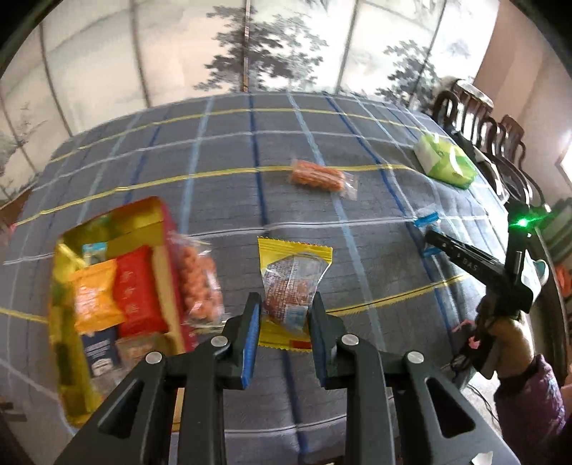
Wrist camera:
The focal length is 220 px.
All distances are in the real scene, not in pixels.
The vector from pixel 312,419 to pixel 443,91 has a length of 1671 mm.
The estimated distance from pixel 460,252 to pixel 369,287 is 118 mm.
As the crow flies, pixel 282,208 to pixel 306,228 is 42 mm.
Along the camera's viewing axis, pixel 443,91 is 876 mm out.
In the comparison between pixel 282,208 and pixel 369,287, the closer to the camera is pixel 369,287.
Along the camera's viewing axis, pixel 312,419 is 157 mm out.
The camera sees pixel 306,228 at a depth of 270 mm.
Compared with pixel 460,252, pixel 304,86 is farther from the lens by 708 mm.
